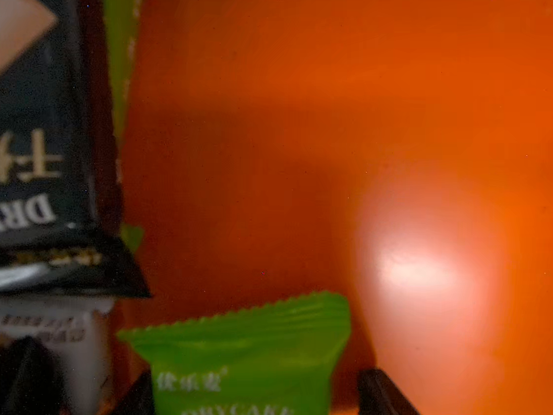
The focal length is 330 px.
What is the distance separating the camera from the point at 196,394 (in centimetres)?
8.1

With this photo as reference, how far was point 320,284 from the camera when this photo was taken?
3.42 inches

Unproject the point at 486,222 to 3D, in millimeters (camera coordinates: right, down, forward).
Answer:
(50, 3, 82)

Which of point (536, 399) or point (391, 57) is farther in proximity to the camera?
point (536, 399)

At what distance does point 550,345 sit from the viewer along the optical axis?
9.1 cm

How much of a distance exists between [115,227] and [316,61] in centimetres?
5.3

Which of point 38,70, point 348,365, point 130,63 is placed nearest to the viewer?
point 38,70

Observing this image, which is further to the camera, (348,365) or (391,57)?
(348,365)

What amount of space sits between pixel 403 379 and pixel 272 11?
94 mm

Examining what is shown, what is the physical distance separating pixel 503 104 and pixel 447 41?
18mm

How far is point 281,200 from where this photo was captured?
8.1cm

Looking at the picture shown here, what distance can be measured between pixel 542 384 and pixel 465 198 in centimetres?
5.6

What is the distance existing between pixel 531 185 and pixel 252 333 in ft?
0.240

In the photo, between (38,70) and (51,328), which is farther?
(51,328)

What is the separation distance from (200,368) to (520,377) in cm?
8.6

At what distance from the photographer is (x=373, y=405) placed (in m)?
0.084

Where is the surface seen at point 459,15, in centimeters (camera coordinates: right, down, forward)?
(3.8, -3.8, 7.0)

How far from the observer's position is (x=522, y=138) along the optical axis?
7.7cm

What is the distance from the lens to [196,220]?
0.082 m

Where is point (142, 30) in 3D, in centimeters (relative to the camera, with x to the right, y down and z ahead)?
(-3.0, -3.6, 7.0)

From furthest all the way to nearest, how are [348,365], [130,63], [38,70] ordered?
[348,365] > [130,63] > [38,70]

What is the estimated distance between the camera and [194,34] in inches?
2.78

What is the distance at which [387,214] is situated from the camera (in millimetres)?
82
